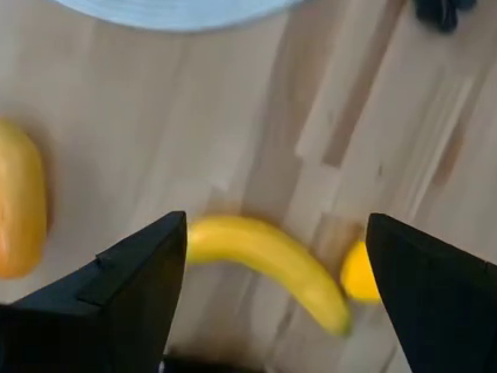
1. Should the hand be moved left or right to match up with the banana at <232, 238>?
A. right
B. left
B
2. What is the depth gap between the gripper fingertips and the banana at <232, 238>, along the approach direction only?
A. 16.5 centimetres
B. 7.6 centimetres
A
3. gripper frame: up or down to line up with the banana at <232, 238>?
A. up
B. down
B
